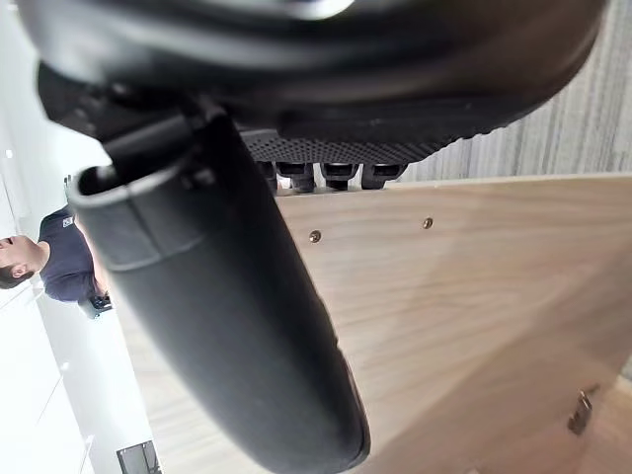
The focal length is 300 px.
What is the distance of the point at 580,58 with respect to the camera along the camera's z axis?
2.12 inches

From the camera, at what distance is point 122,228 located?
0.148ft

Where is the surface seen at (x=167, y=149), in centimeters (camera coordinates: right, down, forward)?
(-2.5, -1.4, 4.8)

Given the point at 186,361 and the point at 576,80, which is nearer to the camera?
the point at 186,361

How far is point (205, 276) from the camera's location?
0.166 feet

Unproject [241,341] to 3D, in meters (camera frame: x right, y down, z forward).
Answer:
(-0.015, 0.019, 0.056)

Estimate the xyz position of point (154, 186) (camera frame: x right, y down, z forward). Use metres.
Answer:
(-0.025, -0.008, 0.045)

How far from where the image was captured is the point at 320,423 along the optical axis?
6.8 centimetres

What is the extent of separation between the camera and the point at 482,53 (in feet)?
0.152

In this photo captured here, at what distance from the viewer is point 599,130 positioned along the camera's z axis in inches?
22.77

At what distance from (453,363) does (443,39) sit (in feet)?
0.975

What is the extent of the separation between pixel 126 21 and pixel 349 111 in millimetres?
34

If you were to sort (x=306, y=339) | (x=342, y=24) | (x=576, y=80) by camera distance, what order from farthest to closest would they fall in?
(x=576, y=80)
(x=306, y=339)
(x=342, y=24)

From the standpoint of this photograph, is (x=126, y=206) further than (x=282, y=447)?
No

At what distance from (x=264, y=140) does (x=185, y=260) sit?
0.030m

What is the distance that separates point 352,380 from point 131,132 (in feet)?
0.250

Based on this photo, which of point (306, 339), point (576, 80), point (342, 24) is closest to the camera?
point (342, 24)

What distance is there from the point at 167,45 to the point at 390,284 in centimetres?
18.6

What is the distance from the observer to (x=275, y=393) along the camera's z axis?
61 millimetres

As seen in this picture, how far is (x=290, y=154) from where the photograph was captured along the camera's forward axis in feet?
0.239

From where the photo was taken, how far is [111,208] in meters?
0.044

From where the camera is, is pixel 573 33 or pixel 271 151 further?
pixel 271 151
